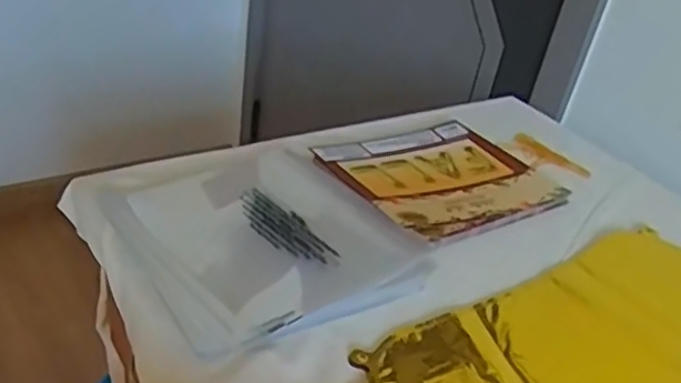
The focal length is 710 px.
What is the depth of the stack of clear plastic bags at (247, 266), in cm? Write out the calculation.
Opposite edges: (174, 321), (424, 244)
True size ~ 22.0 cm
Apparent size = sqrt((424 - 174)**2 + (321 - 244)**2) = 262 px
Depth = focal length * true size / apparent size = 710 * 22.0 / 262 = 59.6 cm
